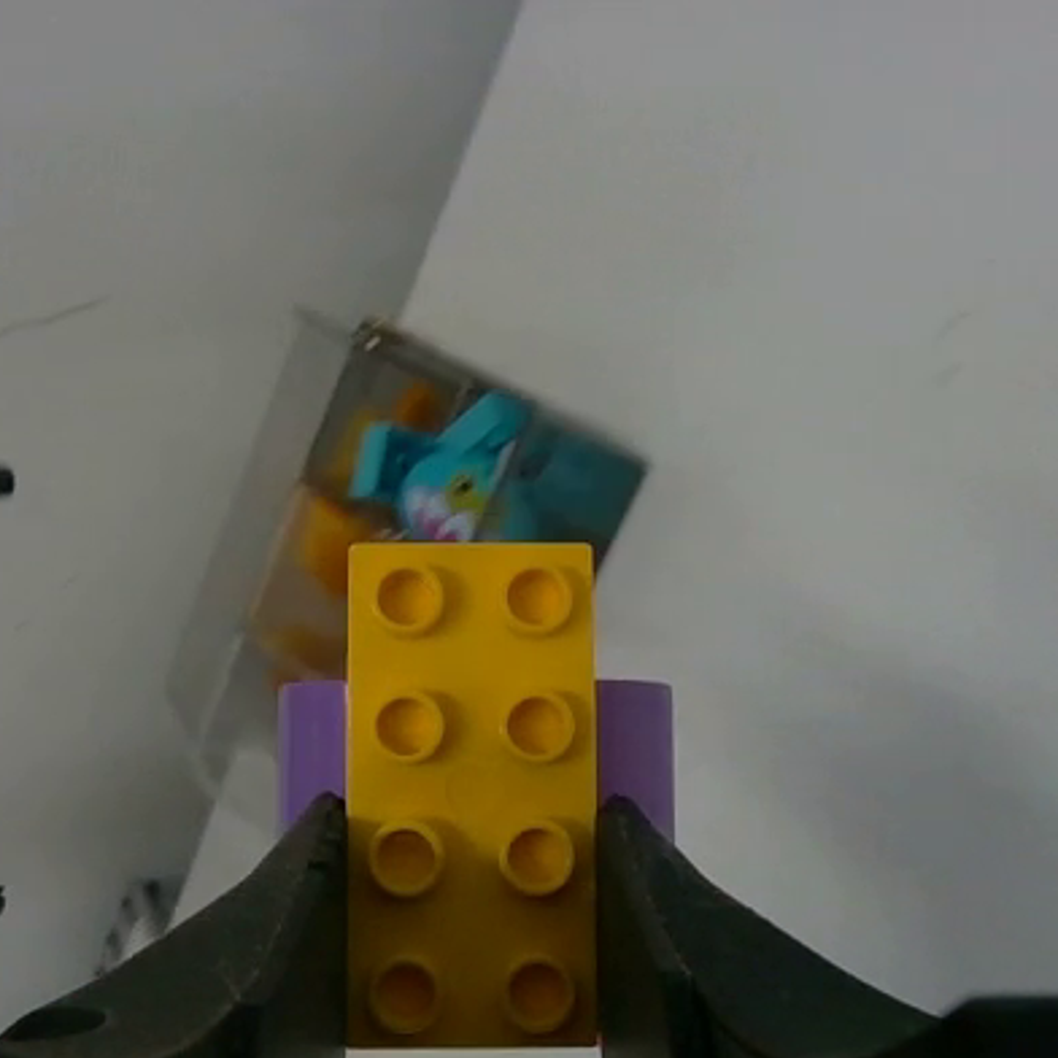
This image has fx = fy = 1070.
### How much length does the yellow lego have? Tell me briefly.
Roughly 6.2 cm at its longest.

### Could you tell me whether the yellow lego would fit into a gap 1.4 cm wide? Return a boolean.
False

